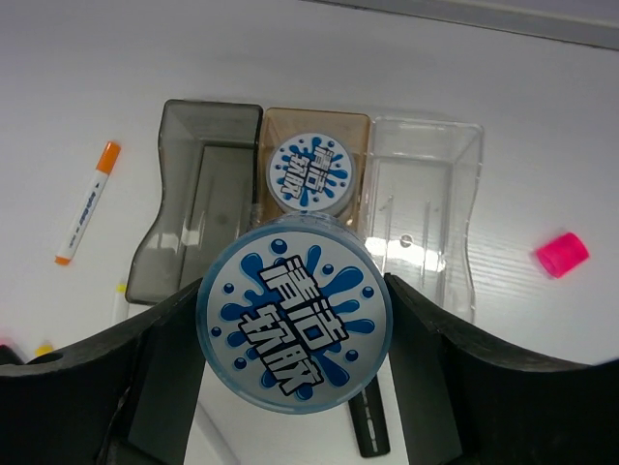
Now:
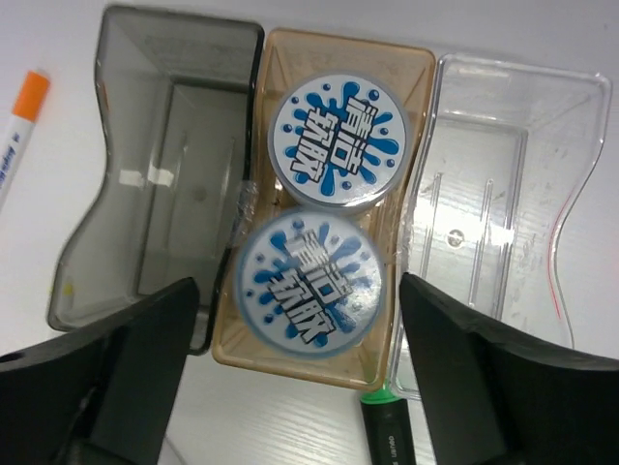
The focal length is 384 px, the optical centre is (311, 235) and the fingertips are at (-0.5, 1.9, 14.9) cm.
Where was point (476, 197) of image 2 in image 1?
[418, 212]
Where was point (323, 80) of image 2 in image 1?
[299, 137]
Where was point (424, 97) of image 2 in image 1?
[363, 143]
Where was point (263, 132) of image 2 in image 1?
[263, 171]
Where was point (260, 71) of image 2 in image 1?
[261, 134]
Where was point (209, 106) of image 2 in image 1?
[228, 158]
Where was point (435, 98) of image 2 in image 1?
[372, 144]
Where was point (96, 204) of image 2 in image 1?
[155, 224]
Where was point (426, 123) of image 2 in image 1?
[367, 159]
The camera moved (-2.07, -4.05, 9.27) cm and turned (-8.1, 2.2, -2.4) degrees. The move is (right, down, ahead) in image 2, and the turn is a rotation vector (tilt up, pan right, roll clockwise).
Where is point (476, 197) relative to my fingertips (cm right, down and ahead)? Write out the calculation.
Same point in image 1: (418, 212)
Lens distortion: small
With the camera's turn undone = (418, 212) rotated by (8.1, -2.2, 2.4) degrees = (406, 161)
Disparity in x = 406 - 476 = -70 px
Pixels from centre = 406 - 311 = 95 px
Depth = (focal length * move right - pixels from centre * move ahead) / disparity = (384 * (-2.07) - 95 * 9.27) / (-70) = (-794.88 - 880.65) / (-70) = -1675.53 / (-70) = 23.9 cm
Right of the camera = (x - centre x) * depth / focal length = (476 - 311) * 23.9 / 384 = 10.3 cm
Down from the camera = (y - centre y) * depth / focal length = (197 - 235) * 23.9 / 384 = -2.4 cm
From the fingertips = (right, down, depth) - fingertips = (10.3, -2.4, 23.9) - (-0.5, 1.9, 14.9) = (10.8, -4.3, 9.0) cm
Between the fingers? no
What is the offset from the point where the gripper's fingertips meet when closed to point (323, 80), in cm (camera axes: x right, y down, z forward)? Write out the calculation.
Same point in image 1: (299, 137)
Lens distortion: small
With the camera's turn undone = (299, 137) rotated by (8.1, -2.2, 2.4) degrees = (289, 76)
Disparity in x = 289 - 323 = -34 px
Pixels from centre = 289 - 311 = -22 px
Depth = (focal length * move right - pixels from centre * move ahead) / disparity = (384 * (-2.07) - (-22) * 9.27) / (-34) = (-794.88 - (-203.94)) / (-34) = -590.94 / (-34) = 17.4 cm
Right of the camera = (x - centre x) * depth / focal length = (323 - 311) * 17.4 / 384 = 0.5 cm
Down from the camera = (y - centre y) * depth / focal length = (80 - 235) * 17.4 / 384 = -7.0 cm
From the fingertips = (right, down, depth) - fingertips = (0.5, -7.0, 17.4) - (-0.5, 1.9, 14.9) = (1.0, -8.9, 2.5) cm
Between the fingers? no
